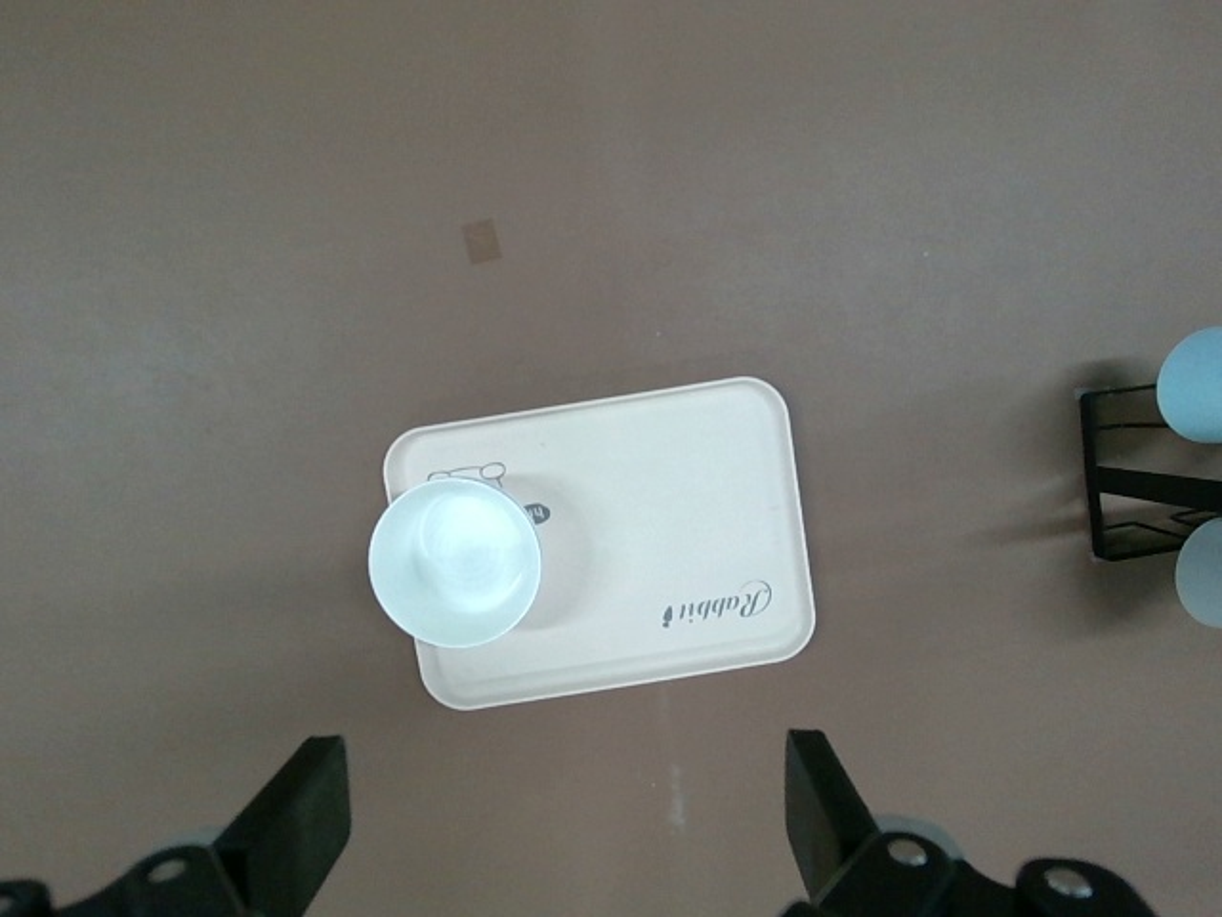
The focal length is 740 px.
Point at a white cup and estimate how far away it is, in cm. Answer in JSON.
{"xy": [455, 562], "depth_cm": 54.8}
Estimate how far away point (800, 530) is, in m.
0.56
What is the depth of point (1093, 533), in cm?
56.6
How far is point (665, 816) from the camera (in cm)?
58.5
